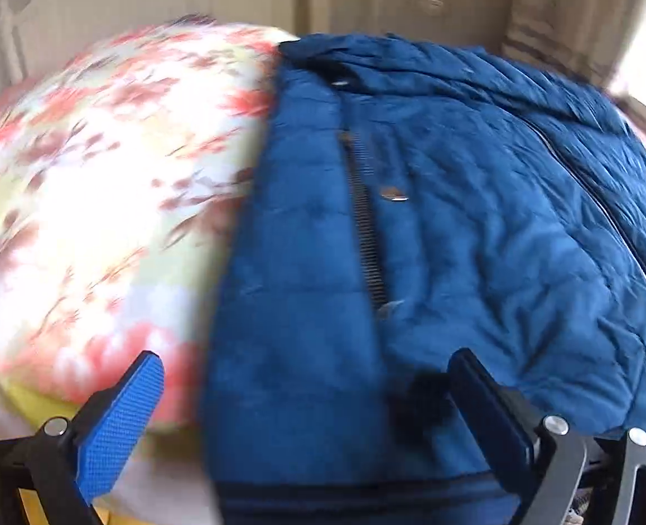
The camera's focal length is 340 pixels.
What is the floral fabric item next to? The floral fabric item is next to a blue quilted jacket.
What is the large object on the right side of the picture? It is a blue quilted jacket.
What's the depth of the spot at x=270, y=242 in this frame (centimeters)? Around 15.5 centimeters.
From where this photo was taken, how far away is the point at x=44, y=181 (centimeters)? Maybe 17.8 centimeters.
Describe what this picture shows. A blue quilted jacket with zippers lies beside a puffy, flower-patterned fabric item, with the two fingers of a gripper visible at the bottom.
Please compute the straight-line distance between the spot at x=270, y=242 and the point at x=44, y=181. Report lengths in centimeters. About 18.0 centimeters apart.
